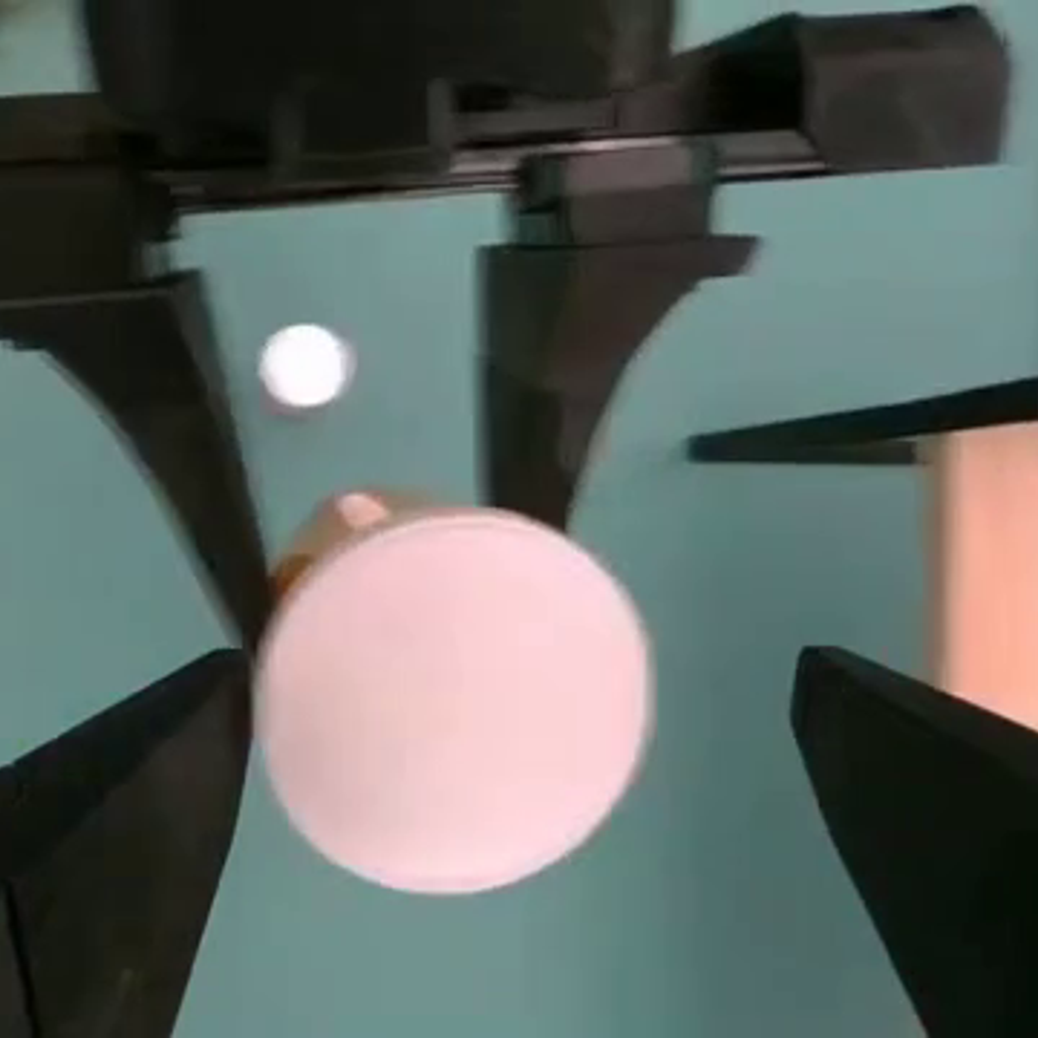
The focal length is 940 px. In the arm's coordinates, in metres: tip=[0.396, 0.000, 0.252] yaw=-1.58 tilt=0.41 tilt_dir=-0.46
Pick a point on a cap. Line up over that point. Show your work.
Cap: at (454, 702)
Spot straight below the gripper: (483, 661)
Gap right in the image: about -0.004 m
Gap up in the image: about -0.005 m
Image right, in the arm's axes = (cos(yaw), sin(yaw)) = (cos(-1.58), sin(-1.58)) = (-0.009, -1.000)
Image up, in the arm's axes = (-sin(yaw), cos(yaw)) = (1.000, -0.009)
Move = gap right * image right + gap up * image up = -0.004 * (-0.009, -1.000) + (-0.005) * (1.000, -0.009) = (-0.005, 0.004) m
New position = tip + move = (0.396, 0.000) + (-0.005, 0.004) = (0.391, 0.004) m
Distance to move = sqrt((-0.005)^2 + 0.004^2) = 0.006 m
Lined up already (within 0.02 m)? 0.006 < 0.02, so yes
